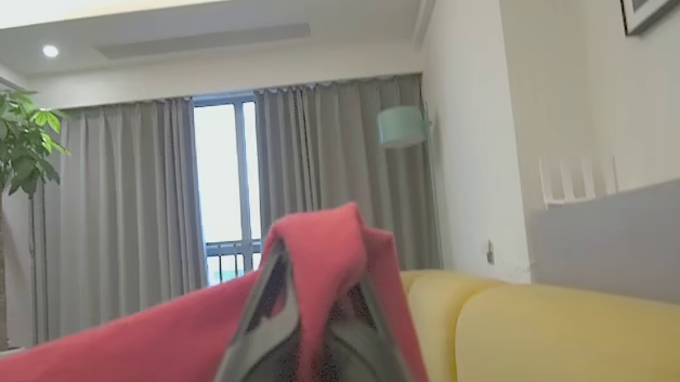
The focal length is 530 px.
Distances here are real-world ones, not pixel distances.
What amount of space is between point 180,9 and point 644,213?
2902 millimetres

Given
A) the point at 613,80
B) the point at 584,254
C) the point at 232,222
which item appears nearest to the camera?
the point at 584,254

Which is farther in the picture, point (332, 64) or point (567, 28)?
point (332, 64)

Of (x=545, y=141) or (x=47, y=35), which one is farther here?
(x=47, y=35)

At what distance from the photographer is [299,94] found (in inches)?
153.60

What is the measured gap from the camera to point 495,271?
224.8 cm

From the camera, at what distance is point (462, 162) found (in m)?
2.76

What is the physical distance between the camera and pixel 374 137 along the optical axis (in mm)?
3836

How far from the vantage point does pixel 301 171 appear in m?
3.82

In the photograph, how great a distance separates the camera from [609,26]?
173.2cm

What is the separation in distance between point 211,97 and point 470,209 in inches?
85.76

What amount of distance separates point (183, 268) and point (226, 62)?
1.53 meters

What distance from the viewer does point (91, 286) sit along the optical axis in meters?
3.73

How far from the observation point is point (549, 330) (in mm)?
891

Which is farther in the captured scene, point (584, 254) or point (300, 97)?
point (300, 97)

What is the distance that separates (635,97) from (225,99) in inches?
115.11

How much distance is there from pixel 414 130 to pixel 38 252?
2824 millimetres

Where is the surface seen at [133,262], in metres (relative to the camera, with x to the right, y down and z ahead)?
(-1.498, 0.519, 3.766)

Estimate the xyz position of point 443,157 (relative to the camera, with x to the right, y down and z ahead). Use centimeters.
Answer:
(61.3, -19.9, 325.1)

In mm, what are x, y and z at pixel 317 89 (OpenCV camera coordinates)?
(-167, -737, 3894)

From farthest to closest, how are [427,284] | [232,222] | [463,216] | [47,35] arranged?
[232,222] → [47,35] → [463,216] → [427,284]

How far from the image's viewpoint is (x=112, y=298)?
372.5 centimetres

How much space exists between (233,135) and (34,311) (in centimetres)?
193.2
